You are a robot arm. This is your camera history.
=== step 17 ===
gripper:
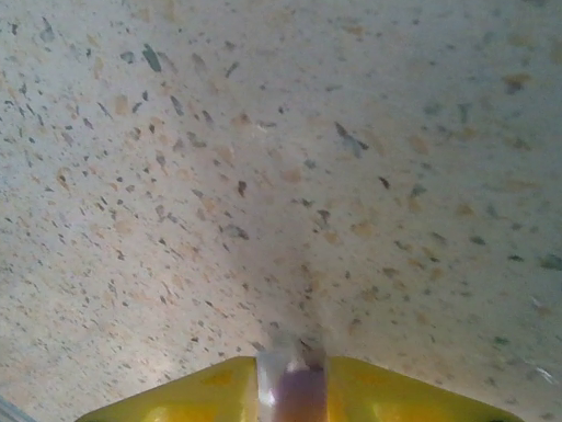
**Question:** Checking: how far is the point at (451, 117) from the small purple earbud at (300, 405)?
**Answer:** 7.8 centimeters

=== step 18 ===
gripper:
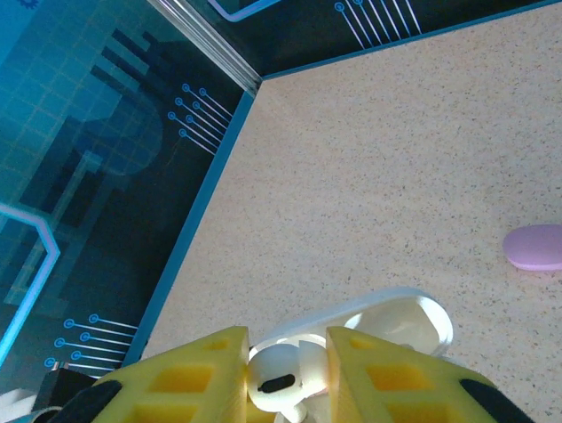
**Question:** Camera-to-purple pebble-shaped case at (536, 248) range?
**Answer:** 31.8 centimeters

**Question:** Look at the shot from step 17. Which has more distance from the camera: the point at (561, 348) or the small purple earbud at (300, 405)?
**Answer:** the small purple earbud at (300, 405)

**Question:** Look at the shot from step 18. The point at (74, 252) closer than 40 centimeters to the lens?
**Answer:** no

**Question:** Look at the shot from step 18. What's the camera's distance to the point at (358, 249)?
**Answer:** 46.9 centimeters

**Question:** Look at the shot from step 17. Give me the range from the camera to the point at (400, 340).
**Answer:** 8.9 centimeters

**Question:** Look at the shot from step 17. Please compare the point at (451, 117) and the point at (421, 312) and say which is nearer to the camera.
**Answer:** the point at (451, 117)

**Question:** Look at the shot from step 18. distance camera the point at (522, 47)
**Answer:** 44.2 centimeters

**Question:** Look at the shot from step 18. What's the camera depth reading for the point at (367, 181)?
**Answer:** 51.0 centimeters

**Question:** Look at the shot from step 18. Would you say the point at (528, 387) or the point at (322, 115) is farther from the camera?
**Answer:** the point at (322, 115)

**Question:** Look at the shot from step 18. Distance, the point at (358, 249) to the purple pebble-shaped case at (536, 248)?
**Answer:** 20.1 centimeters

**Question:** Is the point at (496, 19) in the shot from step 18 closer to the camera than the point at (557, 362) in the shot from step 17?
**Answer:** no

